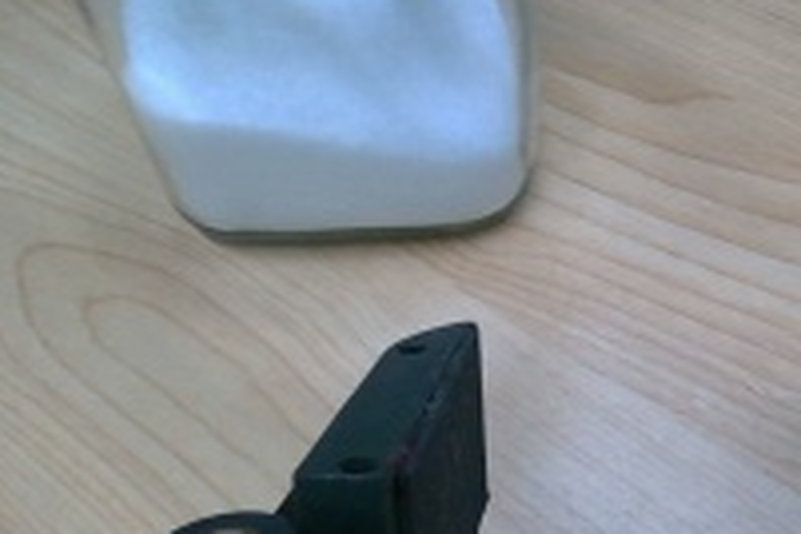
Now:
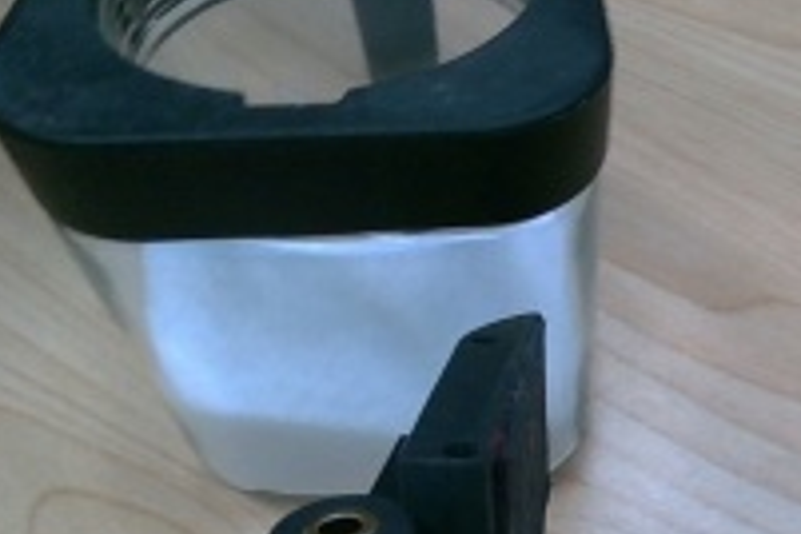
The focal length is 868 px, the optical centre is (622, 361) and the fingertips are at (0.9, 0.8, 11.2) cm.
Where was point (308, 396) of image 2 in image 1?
[272, 107]
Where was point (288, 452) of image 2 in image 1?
[256, 172]
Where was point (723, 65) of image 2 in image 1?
out of view
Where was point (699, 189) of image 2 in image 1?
[641, 13]
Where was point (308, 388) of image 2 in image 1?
[272, 100]
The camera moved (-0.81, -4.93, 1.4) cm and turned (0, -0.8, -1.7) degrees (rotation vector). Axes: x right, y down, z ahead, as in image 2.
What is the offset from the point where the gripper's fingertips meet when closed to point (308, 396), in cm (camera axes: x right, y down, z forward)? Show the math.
Same point in image 1: (272, 107)
Lens distortion: small
Without the rotation = (272, 107) rotated by (0, 0.8, 1.7) degrees = (294, 98)
Disparity in y = 98 − 396 = -298 px
Pixels from centre = 98 − 361 = -263 px
Depth = (focal length × move down − pixels from centre × move ahead) / disparity = (868 × (-4.93) − (-263) × 1.4) / (-298) = (-4279.24 − (-368.2)) / (-298) = -3911.04 / (-298) = 13.1 cm
Right of the camera = (x − centre x) × depth / focal length = (308 − 622) × 13.1 / 868 = -4.7 cm
Down from the camera = (y − centre y) × depth / focal length = (396 − 361) × 13.1 / 868 = 0.5 cm
Offset = (right, down, depth) − fingertips = (-4.7, 0.5, 13.1) − (0.9, 0.8, 11.2) = (-5.6, -0.3, 1.9) cm
Would the fingertips close on that exact spot? no
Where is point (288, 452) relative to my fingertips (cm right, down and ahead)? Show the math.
Same point in image 1: (256, 172)
Lens distortion: small
Without the rotation = (256, 172) rotated by (0, 0.8, 1.7) degrees = (276, 163)
Disparity in y = 163 − 452 = -289 px
Pixels from centre = 163 − 361 = -198 px
Depth = (focal length × move down − pixels from centre × move ahead) / disparity = (868 × (-4.93) − (-198) × 1.4) / (-289) = (-4279.24 − (-277.2)) / (-289) = -4002.04 / (-289) = 13.8 cm
Right of the camera = (x − centre x) × depth / focal length = (288 − 622) × 13.8 / 868 = -5.3 cm
Down from the camera = (y − centre y) × depth / focal length = (452 − 361) × 13.8 / 868 = 1.4 cm
Offset = (right, down, depth) − fingertips = (-5.3, 1.4, 13.8) − (0.9, 0.8, 11.2) = (-6.2, 0.6, 2.6) cm
Would the fingertips close on that exact spot? no
